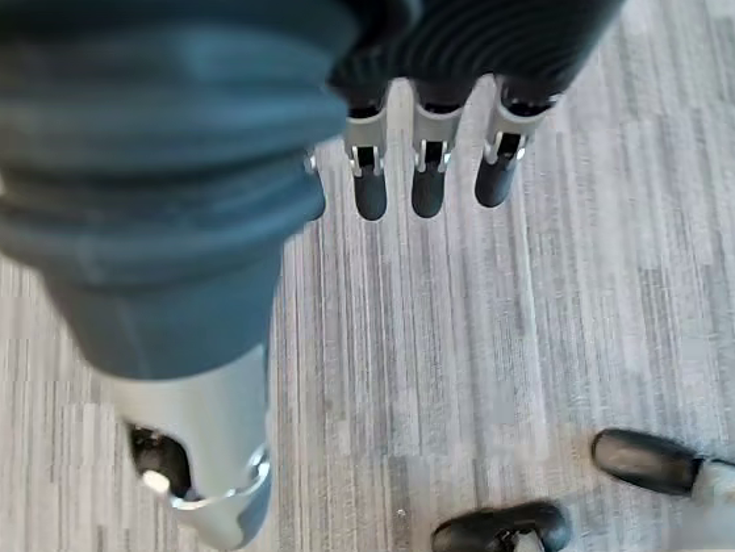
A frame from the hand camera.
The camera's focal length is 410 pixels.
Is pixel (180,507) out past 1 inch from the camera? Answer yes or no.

Yes.

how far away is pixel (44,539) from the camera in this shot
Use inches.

30.6

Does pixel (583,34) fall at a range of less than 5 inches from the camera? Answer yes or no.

Yes.

